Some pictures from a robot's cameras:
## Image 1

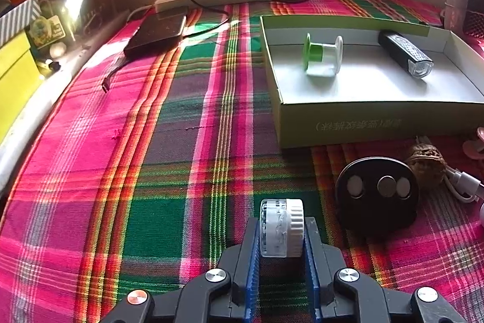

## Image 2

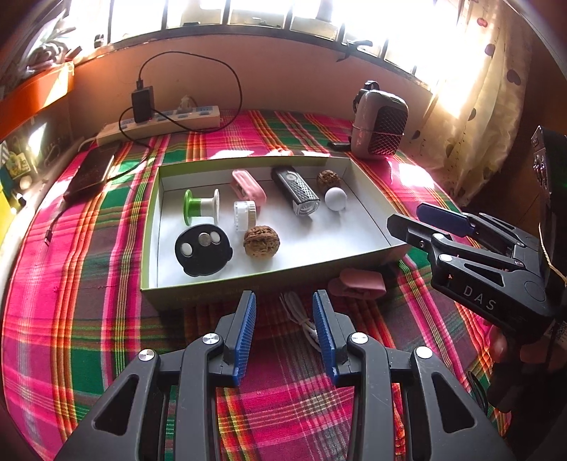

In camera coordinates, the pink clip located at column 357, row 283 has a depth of sixteen centimetres.
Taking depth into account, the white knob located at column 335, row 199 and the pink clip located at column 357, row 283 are eleven centimetres apart.
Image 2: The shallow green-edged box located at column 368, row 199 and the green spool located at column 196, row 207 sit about twenty centimetres from each other.
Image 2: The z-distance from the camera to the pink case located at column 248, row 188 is twenty-one centimetres.
